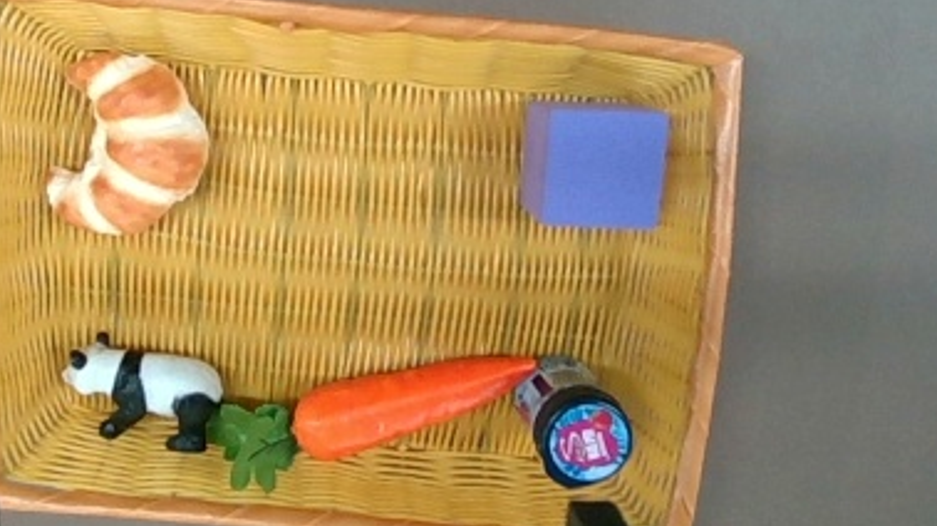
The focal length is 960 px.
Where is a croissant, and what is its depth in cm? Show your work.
Location: (149, 135)
Endpoints: (115, 233), (149, 60)
Apparent size = sqrt((149 - 115)**2 + (233 - 60)**2) = 176 px
True size ~ 9.4 cm
Distance = focal length * true size / apparent size = 960 * 9.4 / 176 = 51.3 cm
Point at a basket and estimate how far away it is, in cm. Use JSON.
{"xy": [353, 234], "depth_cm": 55.7}
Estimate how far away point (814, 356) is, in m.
0.575
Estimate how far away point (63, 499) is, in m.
0.518
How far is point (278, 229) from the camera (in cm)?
55.6
